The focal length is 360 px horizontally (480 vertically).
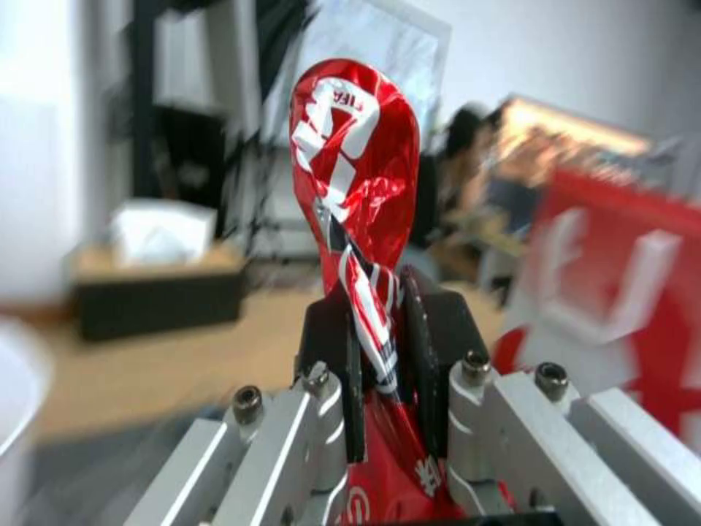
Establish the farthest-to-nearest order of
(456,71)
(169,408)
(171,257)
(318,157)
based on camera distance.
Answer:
(456,71)
(171,257)
(169,408)
(318,157)

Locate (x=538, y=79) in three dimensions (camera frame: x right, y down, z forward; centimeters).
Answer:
(205.0, -153.2, 383.3)

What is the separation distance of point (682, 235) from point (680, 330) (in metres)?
0.080

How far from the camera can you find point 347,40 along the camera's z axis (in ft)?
8.339

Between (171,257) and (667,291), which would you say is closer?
(667,291)

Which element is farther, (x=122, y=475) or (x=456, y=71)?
(x=456, y=71)

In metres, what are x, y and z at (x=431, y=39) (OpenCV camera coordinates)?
(0.687, -1.441, 2.975)

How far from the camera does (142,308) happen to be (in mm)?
542

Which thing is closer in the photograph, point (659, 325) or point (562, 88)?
point (659, 325)

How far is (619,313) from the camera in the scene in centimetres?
45.3

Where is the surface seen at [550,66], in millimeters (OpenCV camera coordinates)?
(2206, -1662, 3881)

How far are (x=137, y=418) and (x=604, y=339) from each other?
1.972 ft

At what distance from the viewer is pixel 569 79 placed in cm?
411.9

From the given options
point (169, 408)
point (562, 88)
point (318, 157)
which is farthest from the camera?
point (562, 88)

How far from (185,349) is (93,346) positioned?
0.122m

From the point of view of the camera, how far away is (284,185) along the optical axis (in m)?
2.733

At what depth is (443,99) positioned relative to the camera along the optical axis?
10.482ft

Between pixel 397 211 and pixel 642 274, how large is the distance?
0.452m

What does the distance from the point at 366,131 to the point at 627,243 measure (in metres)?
0.468

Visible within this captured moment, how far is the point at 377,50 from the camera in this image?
2696 mm

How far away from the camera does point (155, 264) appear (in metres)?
0.574

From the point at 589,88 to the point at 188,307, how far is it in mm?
5233

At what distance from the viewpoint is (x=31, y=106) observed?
0.467 metres
